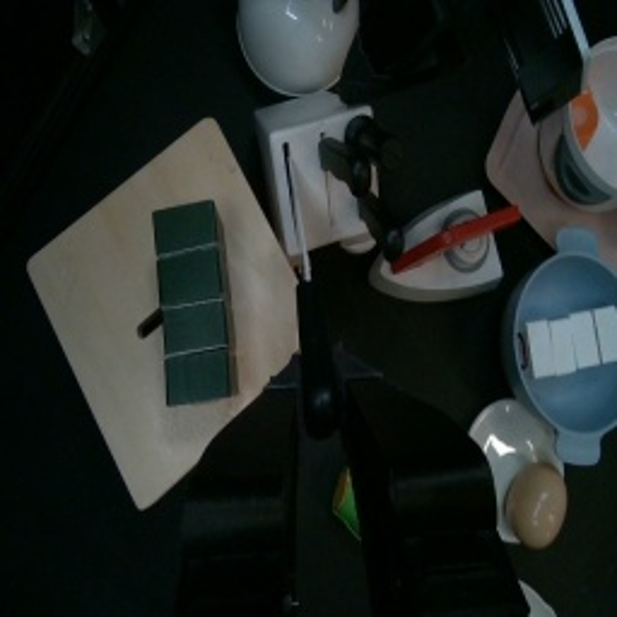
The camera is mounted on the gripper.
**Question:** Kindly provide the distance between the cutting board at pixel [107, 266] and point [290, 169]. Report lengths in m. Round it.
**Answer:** distance from the cutting board at pixel [107, 266] to point [290, 169] is roughly 0.13 metres

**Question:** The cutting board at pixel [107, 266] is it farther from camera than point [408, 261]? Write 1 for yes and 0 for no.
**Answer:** 0

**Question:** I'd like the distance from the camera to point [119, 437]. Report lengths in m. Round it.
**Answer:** Looking through the camera, point [119, 437] is about 0.24 metres away.

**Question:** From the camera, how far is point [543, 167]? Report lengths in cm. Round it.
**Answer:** The estimated depth of point [543, 167] from the camera is 37 centimetres.

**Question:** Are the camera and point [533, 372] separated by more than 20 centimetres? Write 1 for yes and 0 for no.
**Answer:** 1

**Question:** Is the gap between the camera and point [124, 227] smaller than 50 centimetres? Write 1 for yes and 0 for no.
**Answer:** 1

